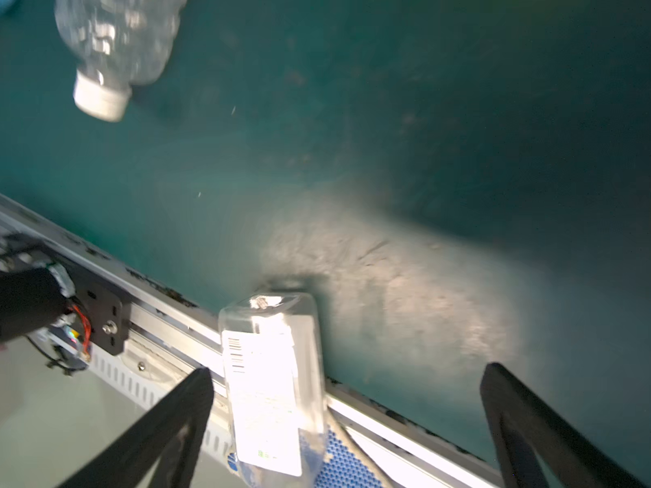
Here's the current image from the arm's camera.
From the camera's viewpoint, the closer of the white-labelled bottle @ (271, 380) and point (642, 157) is point (642, 157).
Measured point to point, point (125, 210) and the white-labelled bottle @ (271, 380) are twenty-one centimetres apart.
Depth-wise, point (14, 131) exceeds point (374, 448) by nine centimetres.
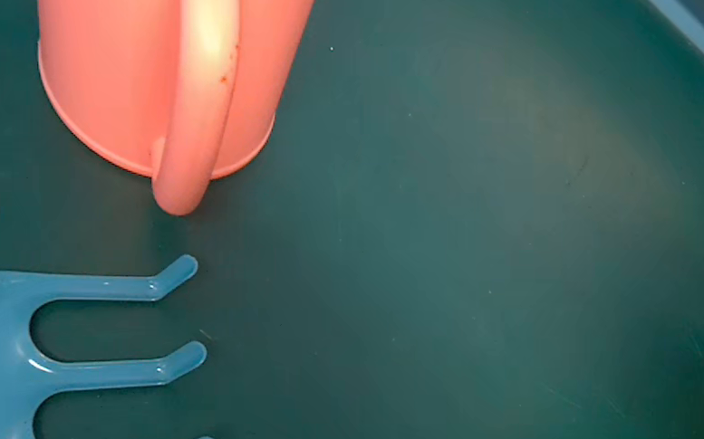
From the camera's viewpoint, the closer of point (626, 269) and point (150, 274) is point (150, 274).
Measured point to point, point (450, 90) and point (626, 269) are fourteen centimetres apart.
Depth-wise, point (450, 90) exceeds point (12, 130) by eleven centimetres.
